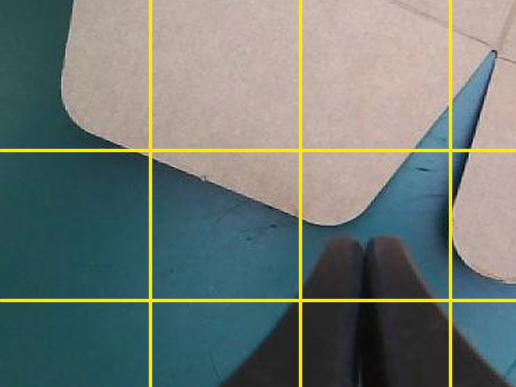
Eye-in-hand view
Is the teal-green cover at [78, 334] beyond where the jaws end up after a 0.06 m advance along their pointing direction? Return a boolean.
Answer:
True
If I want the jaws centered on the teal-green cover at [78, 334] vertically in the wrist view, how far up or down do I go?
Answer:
Around 0.114 m down, I think.
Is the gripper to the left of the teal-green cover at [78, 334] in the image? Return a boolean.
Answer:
False
